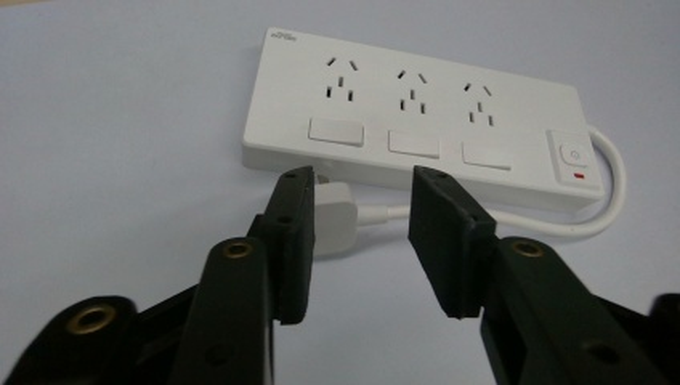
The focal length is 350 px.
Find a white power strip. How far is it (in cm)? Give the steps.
Pixel: (417, 121)
Edges: (252, 96), (590, 144)
Apparent size = √((590 − 252)² + (144 − 96)²) = 341 px
Physical size ≈ 20.9 cm
Depth = focal length × physical size / apparent size = 350 × 20.9 / 341 = 21.5 cm
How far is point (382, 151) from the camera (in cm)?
19.1
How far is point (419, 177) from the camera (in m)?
0.11
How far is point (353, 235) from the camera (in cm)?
17.5
